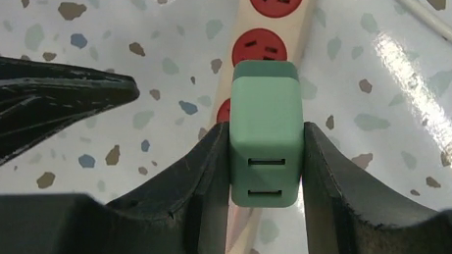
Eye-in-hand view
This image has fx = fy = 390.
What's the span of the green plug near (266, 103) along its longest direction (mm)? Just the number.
55
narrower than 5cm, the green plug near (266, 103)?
yep
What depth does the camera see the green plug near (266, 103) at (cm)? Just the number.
13.8
